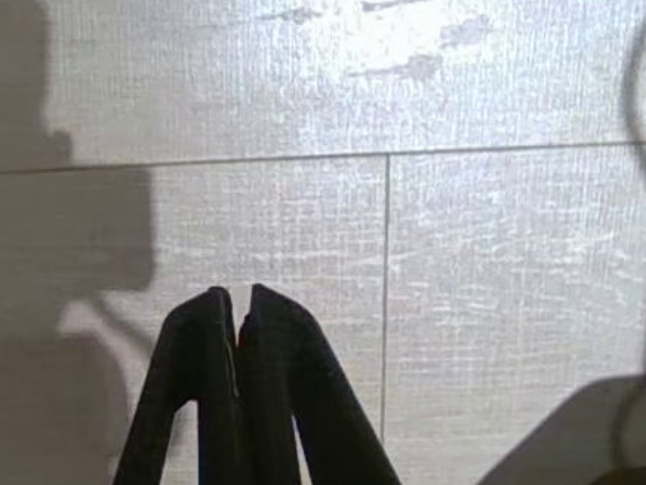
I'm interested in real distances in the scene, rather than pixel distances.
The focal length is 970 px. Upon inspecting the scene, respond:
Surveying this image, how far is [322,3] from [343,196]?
9.0 centimetres

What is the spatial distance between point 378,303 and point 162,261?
11.1 cm

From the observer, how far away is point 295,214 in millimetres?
482

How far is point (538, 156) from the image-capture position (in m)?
0.493

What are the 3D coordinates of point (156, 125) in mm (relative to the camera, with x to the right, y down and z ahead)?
(-81, -56, 465)

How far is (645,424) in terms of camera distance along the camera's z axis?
20.78 inches

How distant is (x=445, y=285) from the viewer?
0.499 meters

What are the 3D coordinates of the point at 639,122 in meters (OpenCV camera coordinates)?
(0.146, -0.055, 0.495)

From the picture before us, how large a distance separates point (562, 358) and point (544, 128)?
0.383ft

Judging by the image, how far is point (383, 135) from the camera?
481mm

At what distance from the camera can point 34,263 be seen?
468 mm

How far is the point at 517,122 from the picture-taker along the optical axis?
488 millimetres

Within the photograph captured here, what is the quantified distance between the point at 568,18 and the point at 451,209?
0.099 m

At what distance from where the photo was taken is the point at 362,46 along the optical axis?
0.471 metres

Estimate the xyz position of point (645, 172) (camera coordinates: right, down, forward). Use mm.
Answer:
(151, -31, 501)

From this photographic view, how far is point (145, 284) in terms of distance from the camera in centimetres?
47.8

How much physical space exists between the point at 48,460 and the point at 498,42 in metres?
0.304

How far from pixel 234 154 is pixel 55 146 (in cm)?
8.7
